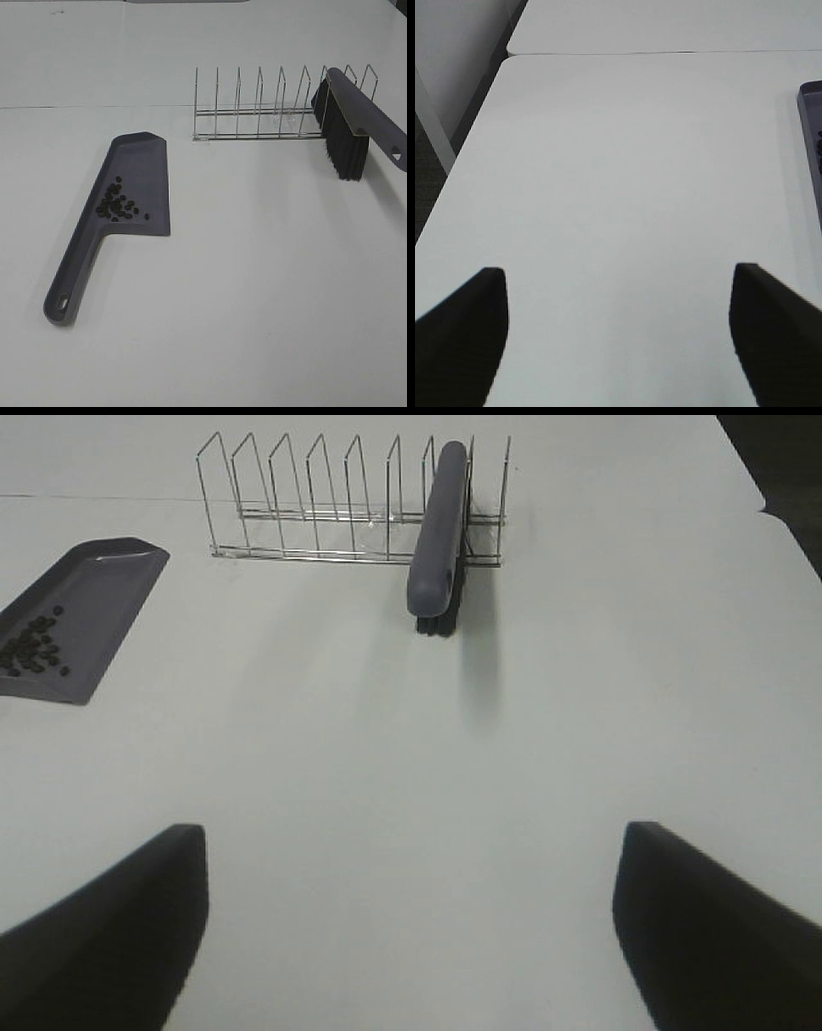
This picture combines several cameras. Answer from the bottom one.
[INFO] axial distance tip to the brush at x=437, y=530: 36.7 centimeters
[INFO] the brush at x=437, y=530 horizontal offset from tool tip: 2.6 centimeters to the right
